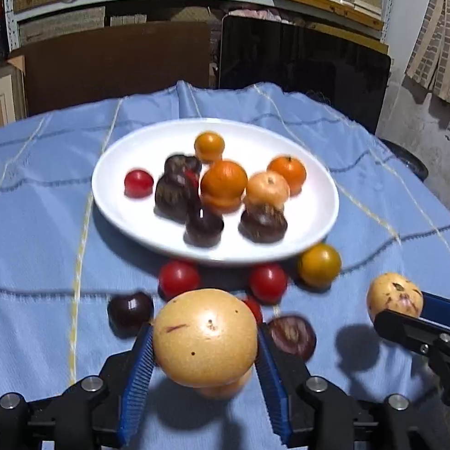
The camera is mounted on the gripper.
Input: When the white plate seen at column 110, row 177 is moved over to the plain yellow melon, does it end up farther from the camera or closer to it?
Output: closer
Input: State whether the plain yellow melon lies to the right or left of the white plate seen at column 110, row 177 as seen in the image.
Output: right
Input: Is the plain yellow melon skinnier than 6 cm? Answer yes or no.
Output: yes
Input: The white plate seen at column 110, row 177 doesn't move. Which direction in the frame, up or down, does the plain yellow melon have to travel to reach it?
Output: up
